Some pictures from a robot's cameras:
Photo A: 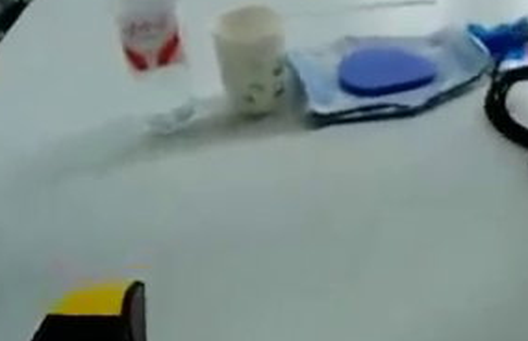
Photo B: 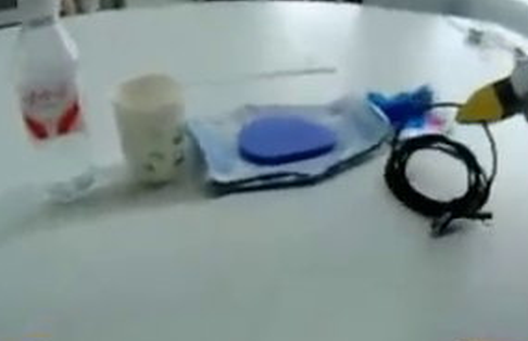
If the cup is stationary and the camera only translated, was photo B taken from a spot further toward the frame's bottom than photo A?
no

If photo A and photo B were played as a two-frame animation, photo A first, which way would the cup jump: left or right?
left

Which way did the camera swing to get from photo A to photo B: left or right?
right

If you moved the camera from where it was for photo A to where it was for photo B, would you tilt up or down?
up

